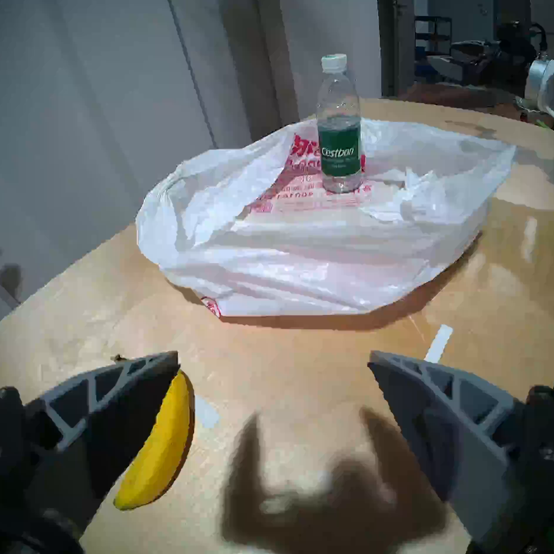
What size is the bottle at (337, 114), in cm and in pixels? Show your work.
Physical size ≈ 18.3 cm
Edges: (334, 54), (343, 192)
Size in the image = √((343 - 334)² + (192 - 54)²) = 138 px
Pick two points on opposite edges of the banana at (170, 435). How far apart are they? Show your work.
Physical size ≈ 9.5 cm
Edges: (134, 507), (191, 395)
Size in the image = √((191 - 134)² + (507 - 395)²) = 126 px
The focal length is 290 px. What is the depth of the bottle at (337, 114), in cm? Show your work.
Distance = focal length · physical size / size in the image = 290 · 18.3 / 138 = 38.5 cm
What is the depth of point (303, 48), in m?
1.820
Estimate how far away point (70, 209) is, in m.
1.298
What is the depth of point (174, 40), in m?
1.203
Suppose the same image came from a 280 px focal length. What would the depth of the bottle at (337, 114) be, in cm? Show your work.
Distance = focal length · physical size / size in the image = 280 · 18.3 / 138 = 37.1 cm
